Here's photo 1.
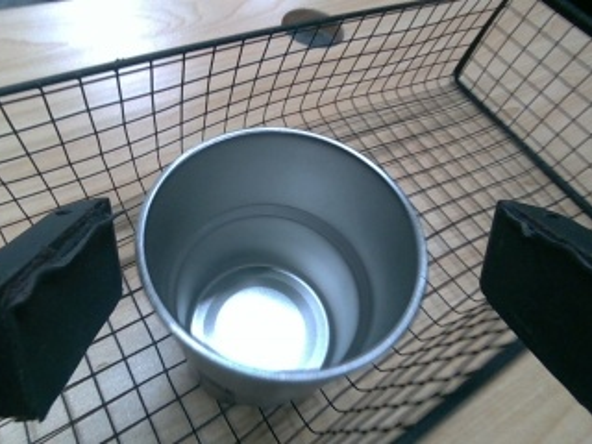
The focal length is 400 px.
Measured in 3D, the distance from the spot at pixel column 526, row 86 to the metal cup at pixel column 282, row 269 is 266 mm.
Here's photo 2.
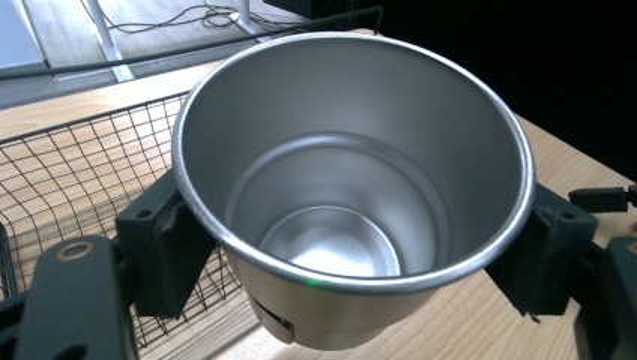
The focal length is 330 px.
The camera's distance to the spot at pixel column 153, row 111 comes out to 364 mm.
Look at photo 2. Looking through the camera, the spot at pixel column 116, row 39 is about 1740 mm away.
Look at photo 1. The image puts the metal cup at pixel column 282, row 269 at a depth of 179 mm.
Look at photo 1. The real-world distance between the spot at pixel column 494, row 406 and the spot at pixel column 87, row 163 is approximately 231 mm.
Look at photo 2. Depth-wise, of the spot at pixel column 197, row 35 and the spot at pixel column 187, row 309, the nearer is the spot at pixel column 187, row 309.
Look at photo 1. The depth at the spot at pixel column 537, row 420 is 185 mm.
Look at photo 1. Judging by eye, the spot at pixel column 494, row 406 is 184 mm from the camera.
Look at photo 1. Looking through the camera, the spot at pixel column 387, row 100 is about 280 mm away.
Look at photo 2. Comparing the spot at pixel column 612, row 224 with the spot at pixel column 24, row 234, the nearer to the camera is the spot at pixel column 24, row 234.
